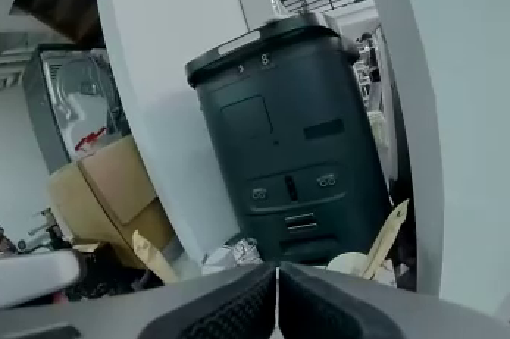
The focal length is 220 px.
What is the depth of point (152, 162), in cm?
73.7
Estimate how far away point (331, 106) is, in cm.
61.8
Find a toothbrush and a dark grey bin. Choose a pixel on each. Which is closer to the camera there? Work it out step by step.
Toothbrush: at (390, 234), depth ≈ 23.6 cm
Dark grey bin: at (284, 134), depth ≈ 65.8 cm
Depths: 23.6 < 65.8
Answer: toothbrush
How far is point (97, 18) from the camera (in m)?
1.433
